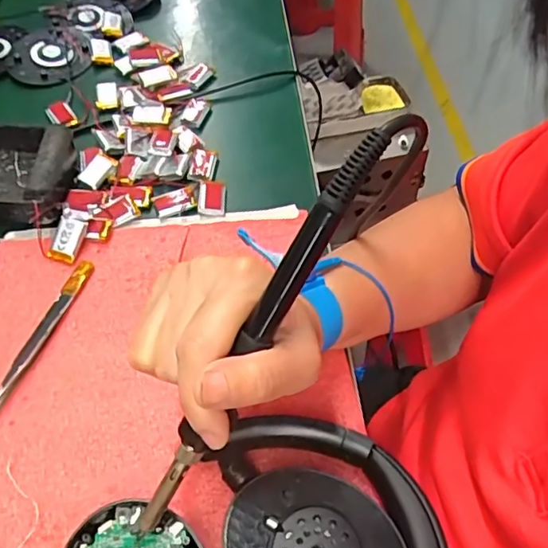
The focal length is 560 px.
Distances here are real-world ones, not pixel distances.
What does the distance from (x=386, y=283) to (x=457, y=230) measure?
7.5 centimetres

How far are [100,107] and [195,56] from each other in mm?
114

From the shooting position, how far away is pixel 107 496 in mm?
296

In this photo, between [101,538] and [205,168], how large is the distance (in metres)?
0.283

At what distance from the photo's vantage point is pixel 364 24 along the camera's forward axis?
151.6cm

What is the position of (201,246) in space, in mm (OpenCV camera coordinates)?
(-52, -19, 401)

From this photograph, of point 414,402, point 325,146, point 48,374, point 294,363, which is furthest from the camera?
point 325,146

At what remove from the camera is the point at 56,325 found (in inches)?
14.01

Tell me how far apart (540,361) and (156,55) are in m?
0.436

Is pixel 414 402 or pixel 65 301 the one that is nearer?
pixel 65 301

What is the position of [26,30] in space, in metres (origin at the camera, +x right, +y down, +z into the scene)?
(-0.245, -0.240, 0.570)

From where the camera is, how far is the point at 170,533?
10.51 inches

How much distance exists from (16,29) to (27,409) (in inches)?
16.69

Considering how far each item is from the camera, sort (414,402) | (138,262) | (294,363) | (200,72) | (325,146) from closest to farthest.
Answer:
(294,363) < (138,262) < (414,402) < (200,72) < (325,146)

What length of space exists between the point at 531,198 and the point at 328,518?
8.21 inches

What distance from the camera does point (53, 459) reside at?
0.308m

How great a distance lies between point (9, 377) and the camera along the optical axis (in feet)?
1.078

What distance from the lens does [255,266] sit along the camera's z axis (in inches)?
9.32

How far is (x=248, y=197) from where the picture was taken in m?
0.437

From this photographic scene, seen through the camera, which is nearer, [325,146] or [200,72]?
[200,72]

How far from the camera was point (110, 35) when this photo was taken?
562 mm

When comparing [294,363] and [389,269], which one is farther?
[389,269]

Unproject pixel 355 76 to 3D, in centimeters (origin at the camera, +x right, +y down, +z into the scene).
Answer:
(9.9, -23.9, 68.7)
